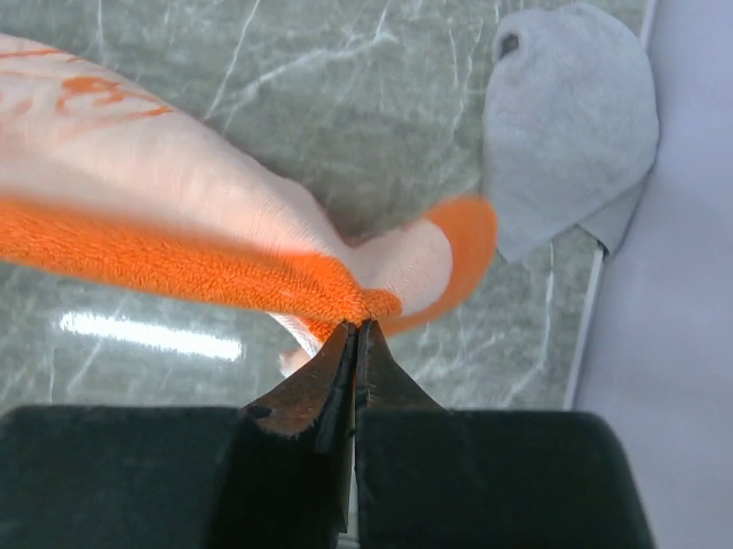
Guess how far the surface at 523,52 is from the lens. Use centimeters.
37.4 centimeters
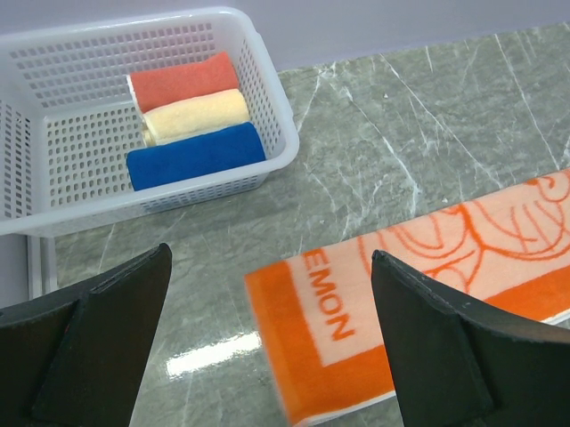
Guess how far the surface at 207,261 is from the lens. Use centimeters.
42.0 centimeters
